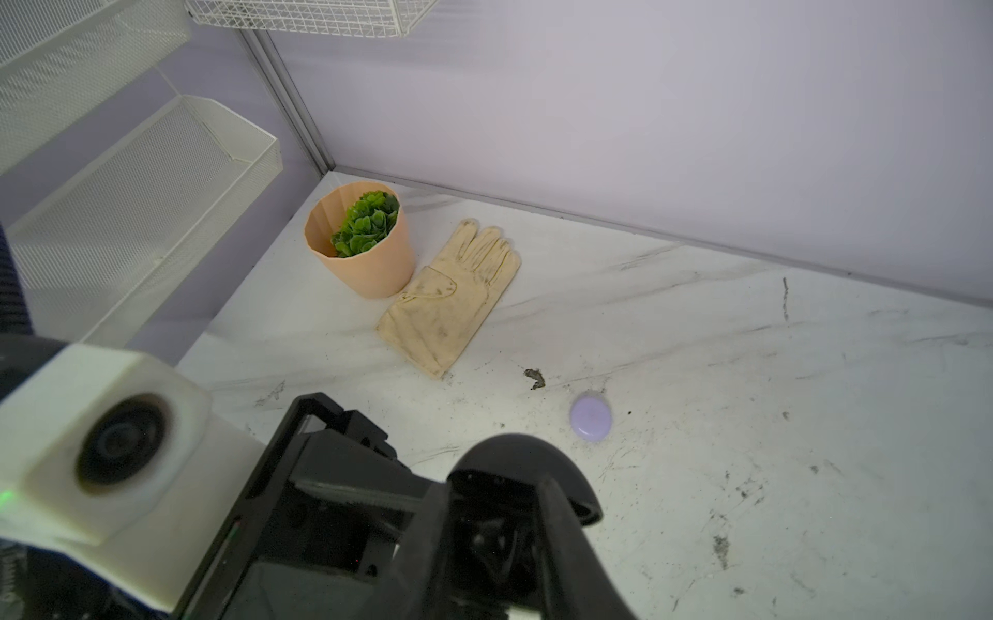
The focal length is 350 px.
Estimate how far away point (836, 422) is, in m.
0.412
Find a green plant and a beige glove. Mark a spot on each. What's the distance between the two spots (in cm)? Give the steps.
Green plant: at (370, 216), depth: about 48.2 cm
Beige glove: at (429, 324), depth: about 52.0 cm
Gap across the image: about 16.1 cm
Depth gap = 52.0 - 48.2 = 3.8 cm
Straight-line distance = sqrt(gap across the image^2 + depth gap^2) = sqrt(16.1^2 + 3.8^2) = 16.5 cm
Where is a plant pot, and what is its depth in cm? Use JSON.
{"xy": [377, 272], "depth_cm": 48.7}
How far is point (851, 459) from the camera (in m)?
0.392
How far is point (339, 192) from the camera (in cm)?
51.2
